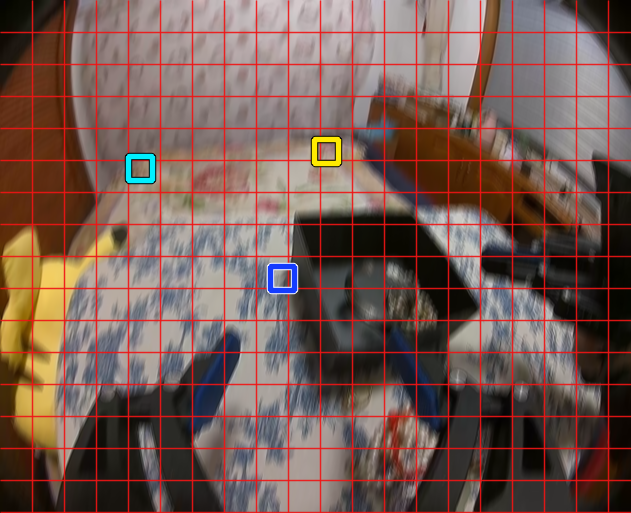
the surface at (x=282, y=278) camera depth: 23.6 cm
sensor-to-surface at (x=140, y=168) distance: 84.5 cm
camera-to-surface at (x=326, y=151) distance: 117.9 cm
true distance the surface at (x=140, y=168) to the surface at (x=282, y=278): 110.1 cm
